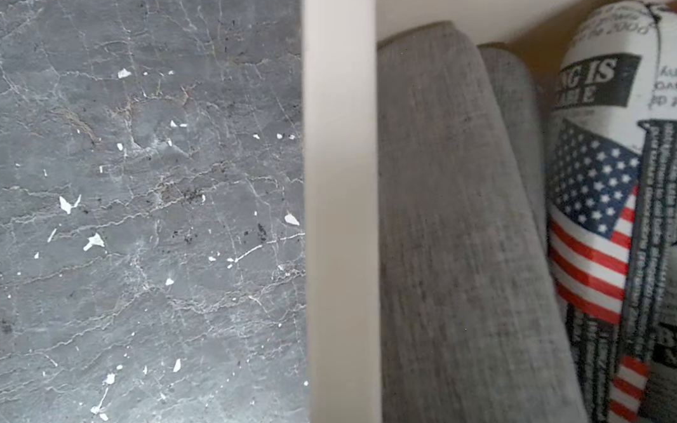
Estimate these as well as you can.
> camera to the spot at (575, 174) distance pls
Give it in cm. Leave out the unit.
14.9
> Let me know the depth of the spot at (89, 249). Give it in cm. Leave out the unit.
23.4
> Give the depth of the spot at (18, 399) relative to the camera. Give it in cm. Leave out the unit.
22.9
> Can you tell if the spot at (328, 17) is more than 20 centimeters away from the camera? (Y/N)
N
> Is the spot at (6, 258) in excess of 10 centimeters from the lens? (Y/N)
Y
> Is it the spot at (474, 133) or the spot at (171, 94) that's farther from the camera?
spot at (171, 94)
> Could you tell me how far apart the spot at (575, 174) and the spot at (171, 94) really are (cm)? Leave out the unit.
20.4
